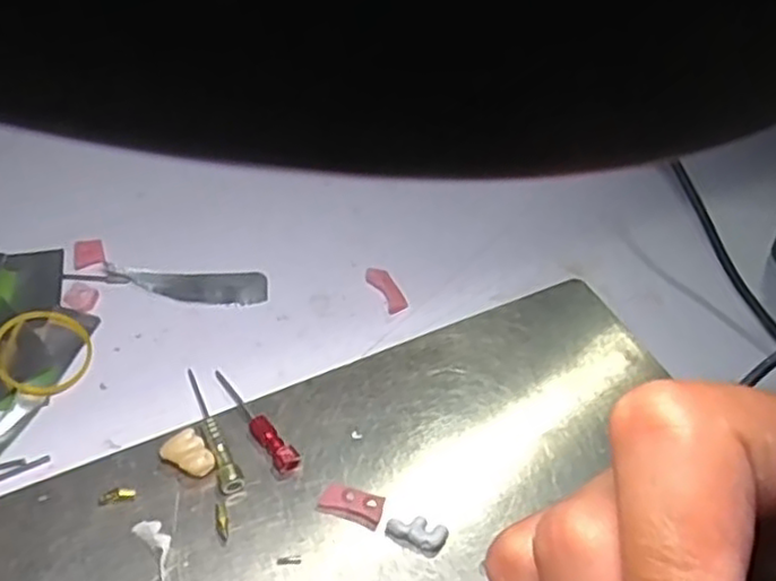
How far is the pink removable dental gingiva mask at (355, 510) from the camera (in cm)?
28.7
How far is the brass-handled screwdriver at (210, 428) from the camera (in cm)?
30.6
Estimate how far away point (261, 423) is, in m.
0.307
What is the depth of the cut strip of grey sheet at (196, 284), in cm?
35.9
